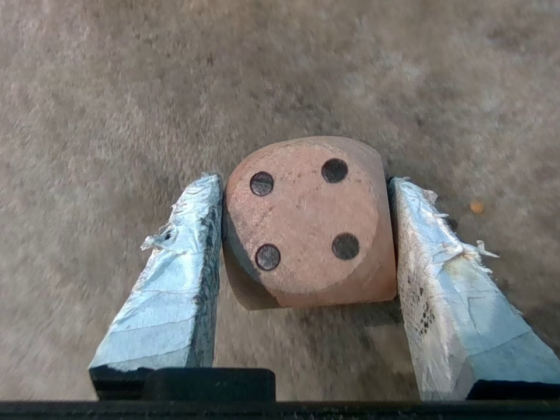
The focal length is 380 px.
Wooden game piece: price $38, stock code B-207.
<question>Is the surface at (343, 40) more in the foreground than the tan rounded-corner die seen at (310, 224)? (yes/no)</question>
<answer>No.</answer>
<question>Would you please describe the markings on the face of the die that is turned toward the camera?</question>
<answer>The face has four dark round dots, one near each corner.</answer>
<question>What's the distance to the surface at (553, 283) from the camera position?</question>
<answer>12.0 centimetres.</answer>
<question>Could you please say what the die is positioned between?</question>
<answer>The two gripper fingers</answer>
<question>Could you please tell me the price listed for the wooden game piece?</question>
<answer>$38</answer>
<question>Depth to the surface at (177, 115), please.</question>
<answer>17.0 centimetres.</answer>
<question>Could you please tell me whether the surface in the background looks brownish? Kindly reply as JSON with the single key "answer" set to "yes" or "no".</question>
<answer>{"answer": "yes"}</answer>
